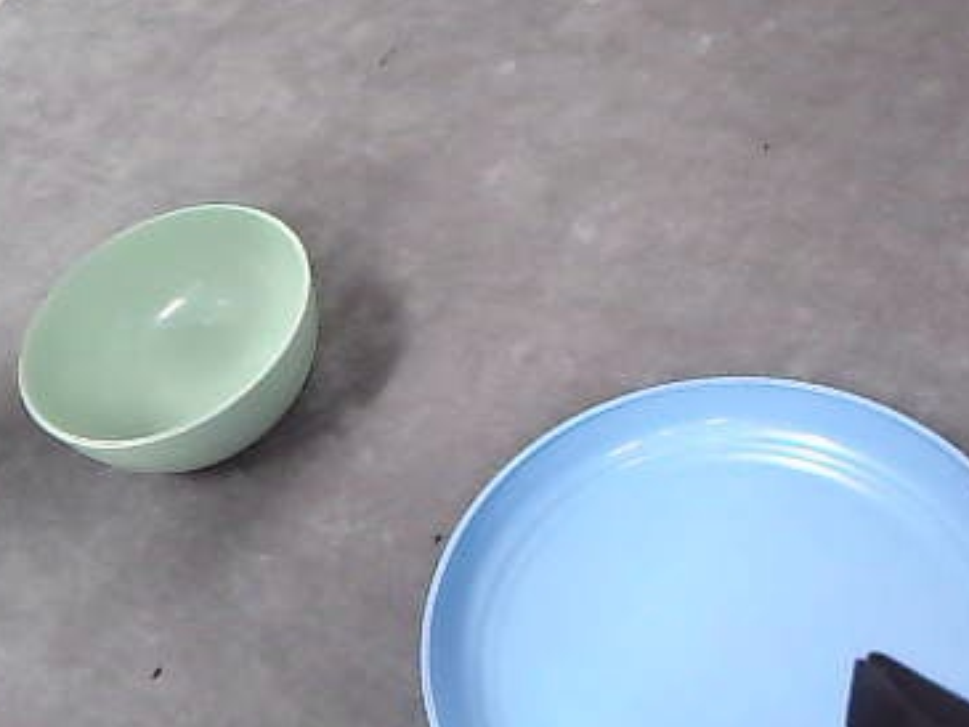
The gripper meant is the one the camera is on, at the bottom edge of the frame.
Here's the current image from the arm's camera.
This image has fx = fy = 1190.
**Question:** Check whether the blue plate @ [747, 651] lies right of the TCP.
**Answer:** yes

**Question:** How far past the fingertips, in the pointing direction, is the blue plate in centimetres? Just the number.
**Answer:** 24.6

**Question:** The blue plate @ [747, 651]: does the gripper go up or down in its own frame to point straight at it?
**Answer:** down

